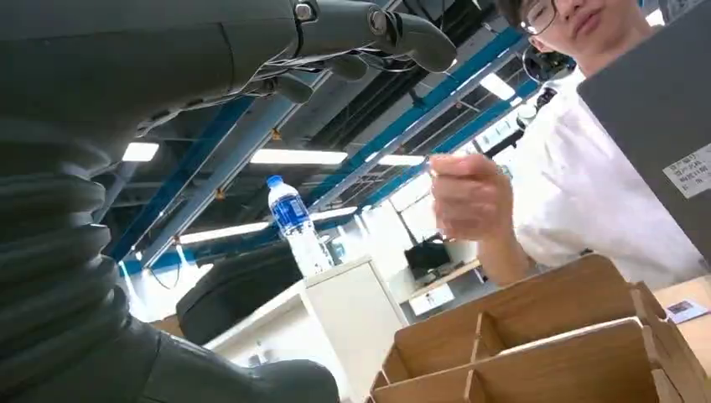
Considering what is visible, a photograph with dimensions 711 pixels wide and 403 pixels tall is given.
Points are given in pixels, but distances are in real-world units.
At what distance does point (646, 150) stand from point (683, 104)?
38mm

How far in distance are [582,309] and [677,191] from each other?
0.135m

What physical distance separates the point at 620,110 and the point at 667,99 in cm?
3.0

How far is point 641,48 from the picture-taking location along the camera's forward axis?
26.6 cm

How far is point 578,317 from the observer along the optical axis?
24.2 centimetres

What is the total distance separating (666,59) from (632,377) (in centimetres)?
22.7

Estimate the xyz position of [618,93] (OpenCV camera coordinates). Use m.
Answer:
(0.198, -0.089, 0.279)

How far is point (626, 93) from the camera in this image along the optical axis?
27.7 centimetres

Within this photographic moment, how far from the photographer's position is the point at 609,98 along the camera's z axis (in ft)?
0.924

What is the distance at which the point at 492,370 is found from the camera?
0.751ft

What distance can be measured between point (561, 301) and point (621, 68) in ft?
0.604

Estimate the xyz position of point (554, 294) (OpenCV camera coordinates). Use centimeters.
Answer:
(13.2, 5.9, 24.8)

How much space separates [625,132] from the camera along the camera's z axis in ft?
0.934

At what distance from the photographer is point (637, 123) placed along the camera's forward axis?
0.918 ft

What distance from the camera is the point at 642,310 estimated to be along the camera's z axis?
18.3 cm

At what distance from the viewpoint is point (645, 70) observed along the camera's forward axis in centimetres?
26.9

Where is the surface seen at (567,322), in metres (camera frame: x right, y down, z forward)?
(0.140, 0.079, 0.246)
